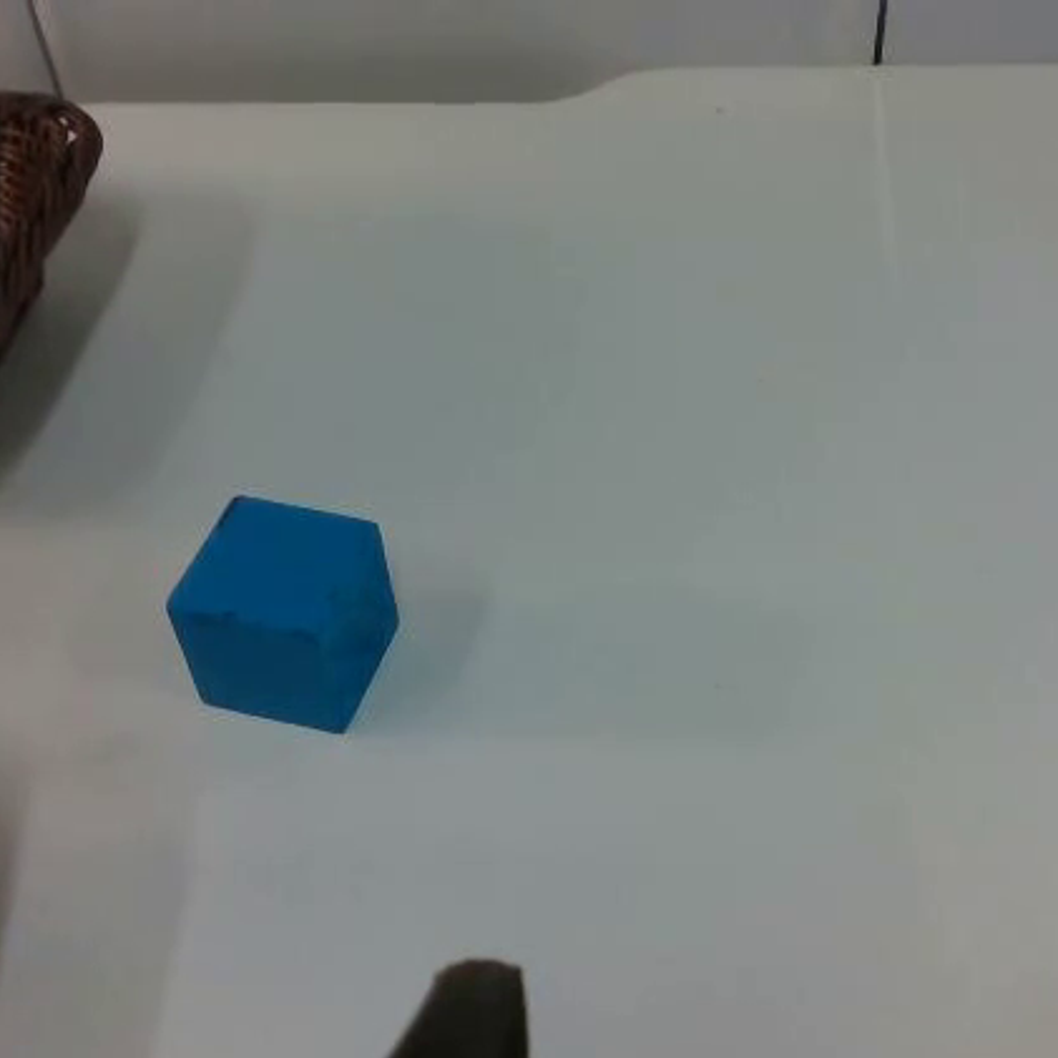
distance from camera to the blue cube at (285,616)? 17.7 inches
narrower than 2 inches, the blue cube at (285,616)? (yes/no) No
